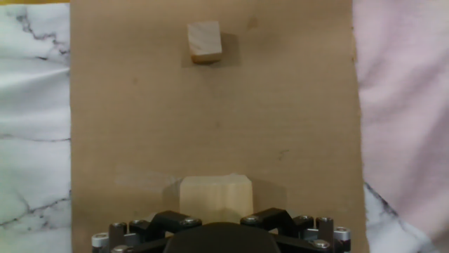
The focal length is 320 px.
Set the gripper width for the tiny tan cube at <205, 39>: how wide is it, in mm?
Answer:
29 millimetres
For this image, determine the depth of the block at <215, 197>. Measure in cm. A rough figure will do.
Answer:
26 centimetres
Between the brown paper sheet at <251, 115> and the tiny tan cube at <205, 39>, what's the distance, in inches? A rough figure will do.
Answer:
3 inches
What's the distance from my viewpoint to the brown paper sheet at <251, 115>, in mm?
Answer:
322 millimetres
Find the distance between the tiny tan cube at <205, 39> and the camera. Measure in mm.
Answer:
294 millimetres
